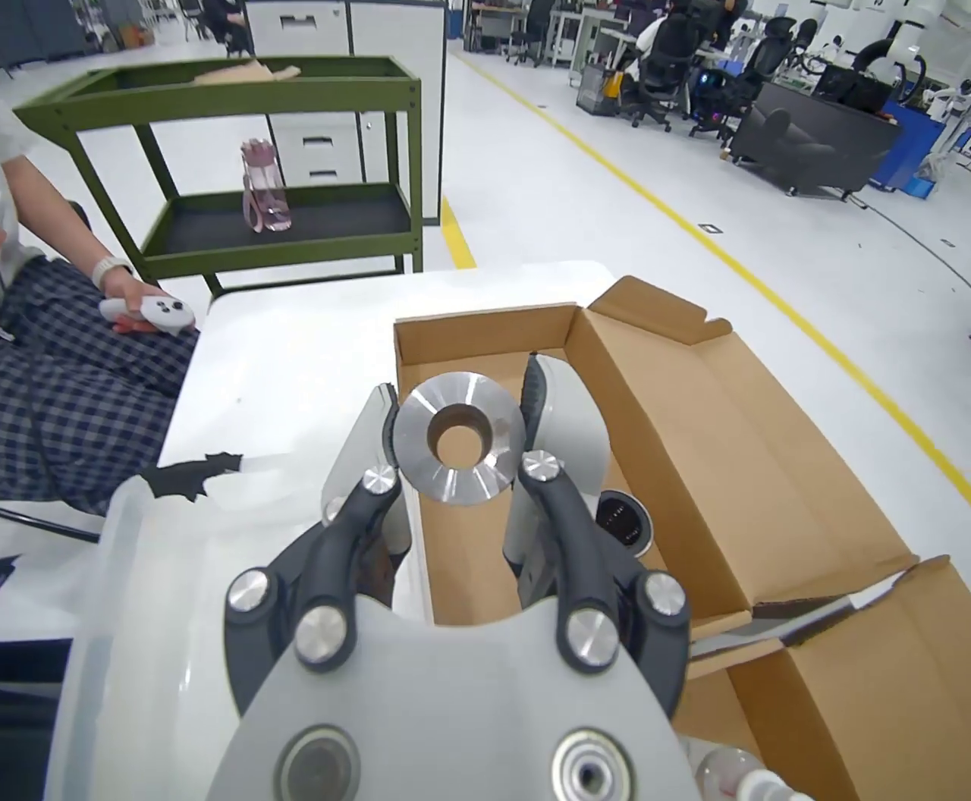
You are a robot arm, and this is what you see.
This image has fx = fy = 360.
Input: Which side should I shove the bottle located at (264,199) from, right or left, so it slides out of the frame across the more distant side edge?
Output: Left
Input: If a portrait-mode effect kept the foreground crisp and blurred the background, which of the metal disc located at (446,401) or the bottle located at (264,199) would end up sharper?
Output: The metal disc
Input: Would the metal disc have a smaller row number than the bottle located at (264,199) in an image array where row 0 is the top?
Output: No
Input: Would pushing the bottle located at (264,199) away from the metal disc send it rightward in this image?
Output: No
Input: Is the sign of range_to(the bottle located at (264,199)) minus range_to(the metal disc) positive or negative?
Output: Positive
